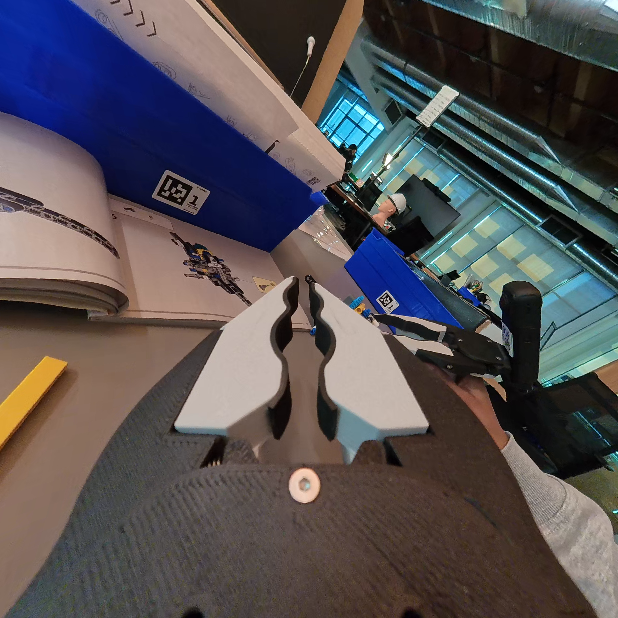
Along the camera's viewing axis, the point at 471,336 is 0.34 m out.
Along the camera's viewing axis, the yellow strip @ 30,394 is 0.10 m out.
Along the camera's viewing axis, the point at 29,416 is 0.10 m out.
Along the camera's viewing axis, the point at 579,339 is 4.99 m out.
